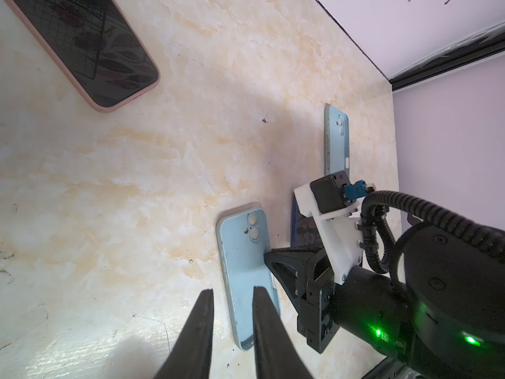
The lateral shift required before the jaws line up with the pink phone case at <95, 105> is 0.12 m left.
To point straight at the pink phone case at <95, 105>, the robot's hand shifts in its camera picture up.
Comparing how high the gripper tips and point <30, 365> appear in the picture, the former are higher.
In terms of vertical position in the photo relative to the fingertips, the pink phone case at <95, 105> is further up.
